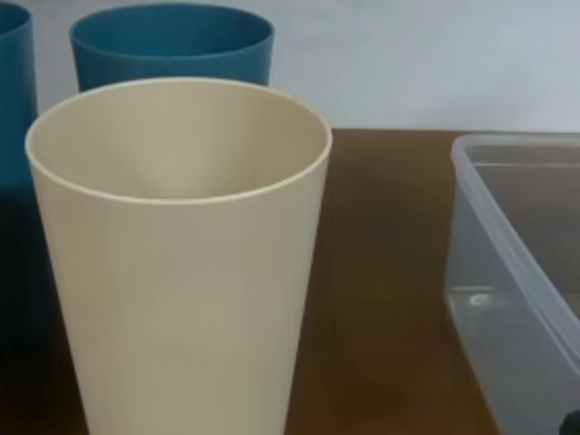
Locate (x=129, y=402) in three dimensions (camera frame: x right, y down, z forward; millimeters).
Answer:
(-51, 58, 208)

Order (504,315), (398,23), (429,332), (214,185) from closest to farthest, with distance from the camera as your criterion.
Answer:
(214,185) < (504,315) < (429,332) < (398,23)

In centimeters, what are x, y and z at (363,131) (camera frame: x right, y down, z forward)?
(6.7, -8.0, 63.4)

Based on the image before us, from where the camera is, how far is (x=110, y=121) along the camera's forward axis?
0.23 m

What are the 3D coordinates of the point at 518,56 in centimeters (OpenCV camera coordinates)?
(20.5, -14.5, 62.1)

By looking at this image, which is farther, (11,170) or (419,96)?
(419,96)

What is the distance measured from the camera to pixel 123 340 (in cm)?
19.2

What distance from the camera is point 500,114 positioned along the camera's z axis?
65.0cm

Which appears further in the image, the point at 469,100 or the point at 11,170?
the point at 469,100

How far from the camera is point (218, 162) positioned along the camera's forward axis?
25.0 centimetres

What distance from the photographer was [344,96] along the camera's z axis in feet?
2.06

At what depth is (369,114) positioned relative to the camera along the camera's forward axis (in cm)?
64.1

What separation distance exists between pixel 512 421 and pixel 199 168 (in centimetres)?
19.1

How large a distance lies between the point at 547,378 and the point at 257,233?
0.17 metres

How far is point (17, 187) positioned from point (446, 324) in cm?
24.8

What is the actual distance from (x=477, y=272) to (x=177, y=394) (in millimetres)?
217

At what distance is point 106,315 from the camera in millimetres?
188

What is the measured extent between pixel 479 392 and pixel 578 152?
14.3cm

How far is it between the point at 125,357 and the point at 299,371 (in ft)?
0.56

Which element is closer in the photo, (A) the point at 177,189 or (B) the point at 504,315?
(A) the point at 177,189

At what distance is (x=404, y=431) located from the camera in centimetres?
32.5

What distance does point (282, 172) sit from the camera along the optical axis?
0.23 m

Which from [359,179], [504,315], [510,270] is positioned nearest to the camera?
[510,270]
